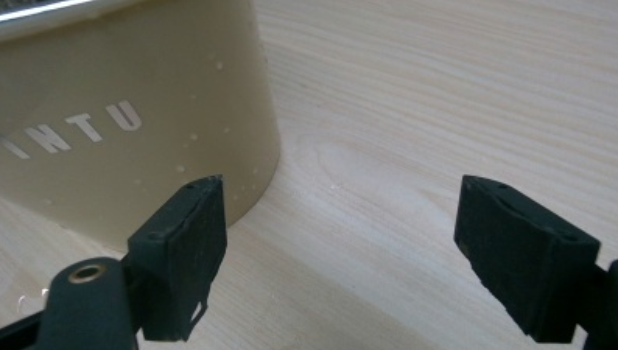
### what depth is the tub wall at [129, 142] at
Measure in centimetres. Digits only.
11.1

### which one closer to camera, the spot at [617, 231] or the spot at [578, 150]?
spot at [617, 231]

### What distance separates the spot at [520, 66] from the camera, in centimetres? Digits only.
24.1

